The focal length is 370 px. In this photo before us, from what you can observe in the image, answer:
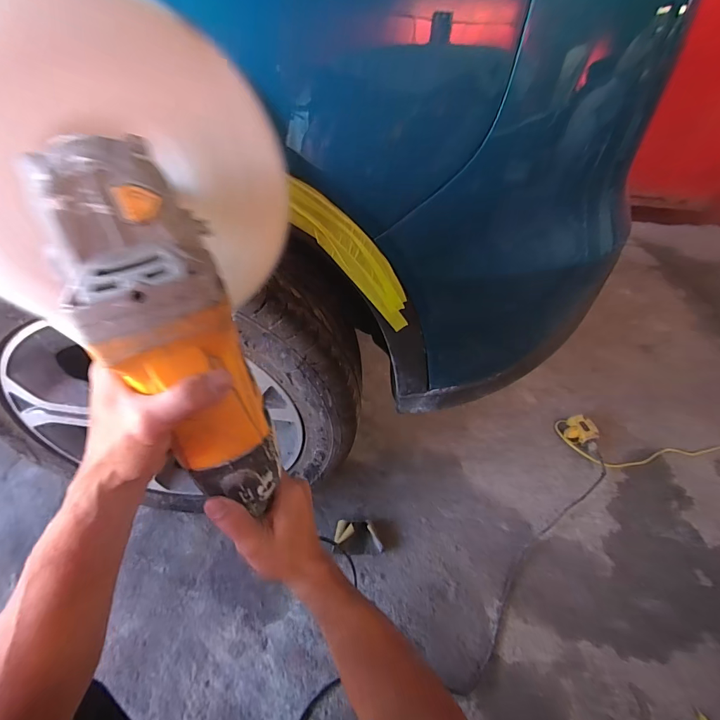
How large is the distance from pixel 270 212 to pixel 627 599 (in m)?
1.075

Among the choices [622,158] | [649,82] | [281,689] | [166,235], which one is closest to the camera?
[166,235]

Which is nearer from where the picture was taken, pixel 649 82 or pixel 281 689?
pixel 649 82

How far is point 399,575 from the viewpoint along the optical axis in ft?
2.647

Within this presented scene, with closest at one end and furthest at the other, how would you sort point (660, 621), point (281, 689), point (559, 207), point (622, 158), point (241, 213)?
point (241, 213) < point (622, 158) < point (559, 207) < point (281, 689) < point (660, 621)

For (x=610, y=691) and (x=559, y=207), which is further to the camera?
(x=610, y=691)

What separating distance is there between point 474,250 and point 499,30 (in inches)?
12.50

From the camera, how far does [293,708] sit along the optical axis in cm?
64.2

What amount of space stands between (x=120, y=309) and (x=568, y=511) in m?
1.092

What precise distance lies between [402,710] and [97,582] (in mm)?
279

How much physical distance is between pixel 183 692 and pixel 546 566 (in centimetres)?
76.9

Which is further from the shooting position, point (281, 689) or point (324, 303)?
point (281, 689)

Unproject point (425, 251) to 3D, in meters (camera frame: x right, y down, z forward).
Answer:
(0.136, -0.225, 0.760)

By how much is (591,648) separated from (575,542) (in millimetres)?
221

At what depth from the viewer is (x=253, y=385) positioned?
11.96 inches

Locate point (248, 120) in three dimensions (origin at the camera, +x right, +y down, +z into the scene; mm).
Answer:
(-86, -183, 281)

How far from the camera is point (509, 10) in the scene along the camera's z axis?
51.9 centimetres

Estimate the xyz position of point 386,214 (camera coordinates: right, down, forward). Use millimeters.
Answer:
(55, -306, 774)

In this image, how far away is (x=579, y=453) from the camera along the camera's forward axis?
1.094 meters

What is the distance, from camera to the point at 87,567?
0.256 meters

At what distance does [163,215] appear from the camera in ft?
0.716

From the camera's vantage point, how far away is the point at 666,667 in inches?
28.91

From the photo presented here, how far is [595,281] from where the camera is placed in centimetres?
53.8
